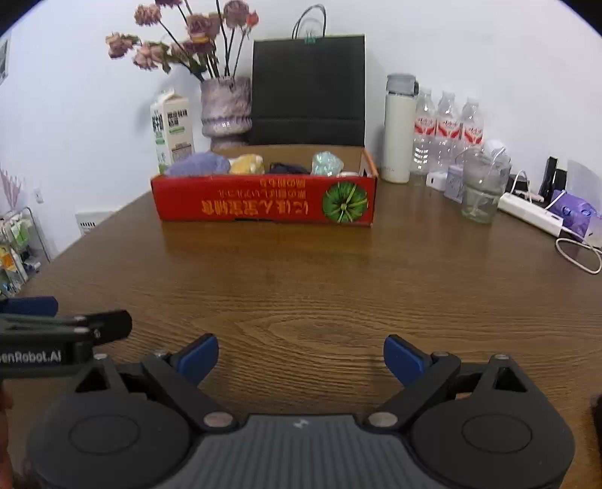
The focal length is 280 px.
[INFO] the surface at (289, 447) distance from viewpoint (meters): 0.048
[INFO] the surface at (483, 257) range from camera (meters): 0.305
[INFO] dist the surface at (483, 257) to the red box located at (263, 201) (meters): 0.299
